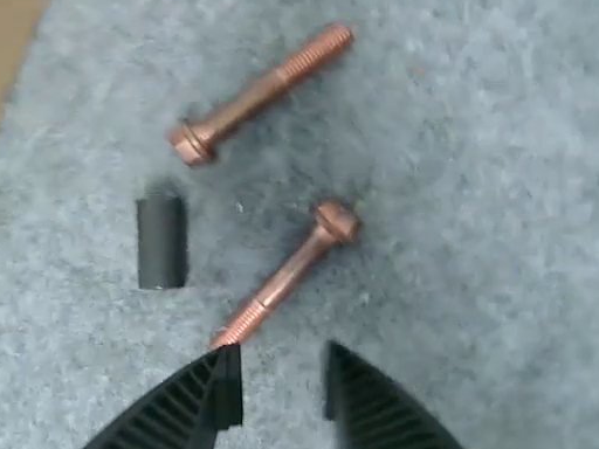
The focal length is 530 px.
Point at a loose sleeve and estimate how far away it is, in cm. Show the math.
Pixel: (162, 241)
Endpoints: (137, 240), (186, 239)
Size in pixels = sqrt((186 - 137)^2 + (240 - 239)^2) = 49 px
Real size: about 1.8 cm
Depth = focal length * real size / size in pixels = 530 * 1.8 / 49 = 19.5 cm
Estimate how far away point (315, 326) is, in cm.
19.7
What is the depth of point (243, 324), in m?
0.194
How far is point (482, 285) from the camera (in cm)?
18.3
